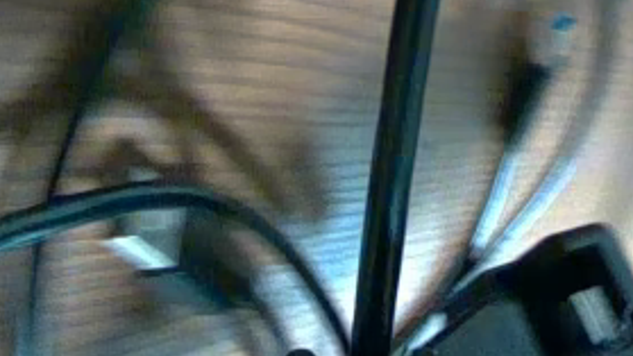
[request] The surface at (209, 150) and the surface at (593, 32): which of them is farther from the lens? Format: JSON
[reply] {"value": "surface at (593, 32)"}
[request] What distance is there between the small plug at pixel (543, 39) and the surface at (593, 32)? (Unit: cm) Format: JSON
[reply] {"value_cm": 4}
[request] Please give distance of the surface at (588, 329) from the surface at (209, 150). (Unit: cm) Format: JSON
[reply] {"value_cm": 8}
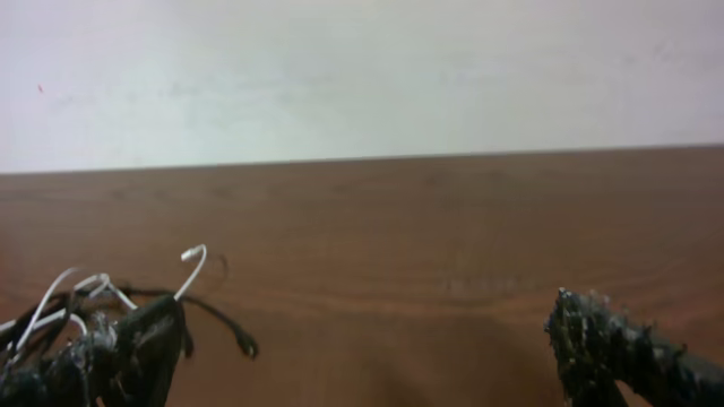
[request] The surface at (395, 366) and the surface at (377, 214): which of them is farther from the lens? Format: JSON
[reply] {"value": "surface at (377, 214)"}
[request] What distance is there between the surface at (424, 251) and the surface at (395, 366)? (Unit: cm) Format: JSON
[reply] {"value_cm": 14}
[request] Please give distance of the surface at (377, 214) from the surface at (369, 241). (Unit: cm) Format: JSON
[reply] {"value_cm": 6}
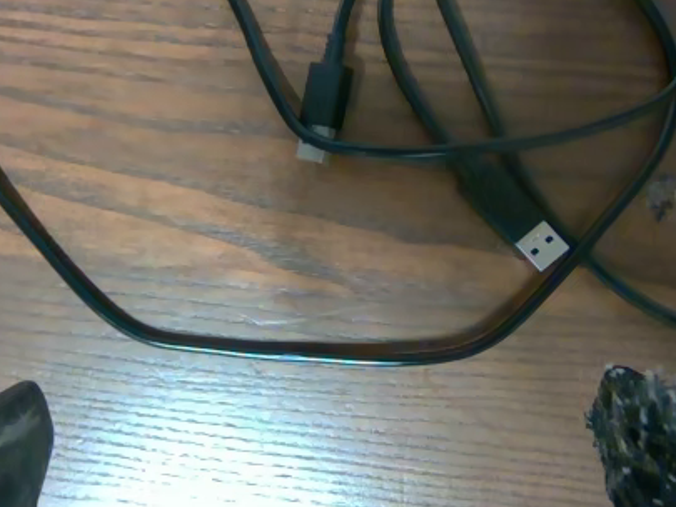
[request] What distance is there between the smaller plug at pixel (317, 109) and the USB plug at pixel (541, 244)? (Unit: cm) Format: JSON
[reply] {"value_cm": 9}
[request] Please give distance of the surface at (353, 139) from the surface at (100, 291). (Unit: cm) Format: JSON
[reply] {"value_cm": 10}
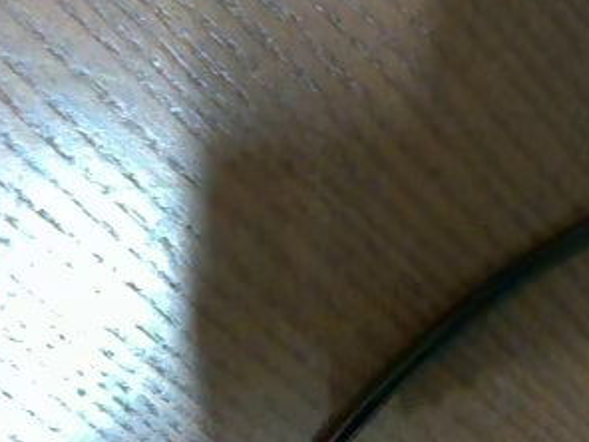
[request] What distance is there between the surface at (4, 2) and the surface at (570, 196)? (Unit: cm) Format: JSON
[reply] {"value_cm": 9}
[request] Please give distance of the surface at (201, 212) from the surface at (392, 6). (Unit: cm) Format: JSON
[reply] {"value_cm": 4}
